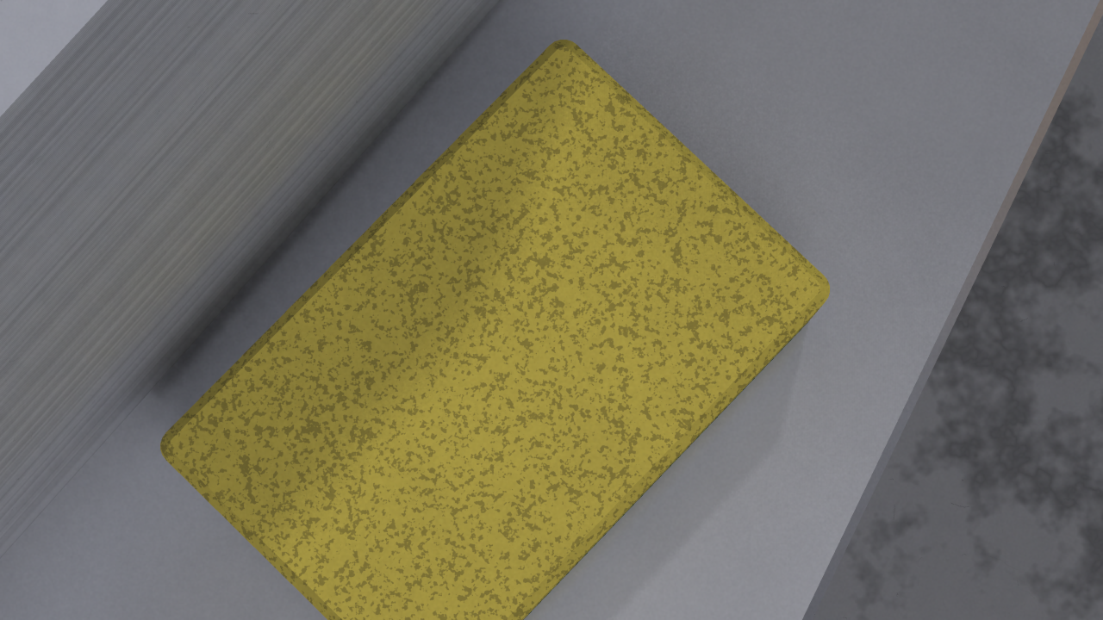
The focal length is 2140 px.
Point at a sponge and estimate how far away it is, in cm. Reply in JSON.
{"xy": [498, 360], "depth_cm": 39.4}
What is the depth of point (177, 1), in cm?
28.2
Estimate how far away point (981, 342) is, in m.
1.084
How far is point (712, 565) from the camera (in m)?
0.420
